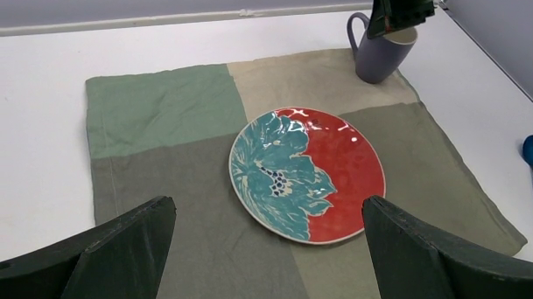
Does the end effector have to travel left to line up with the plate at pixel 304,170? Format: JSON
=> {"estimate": false}
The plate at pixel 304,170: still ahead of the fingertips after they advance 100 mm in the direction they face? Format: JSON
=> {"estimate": true}
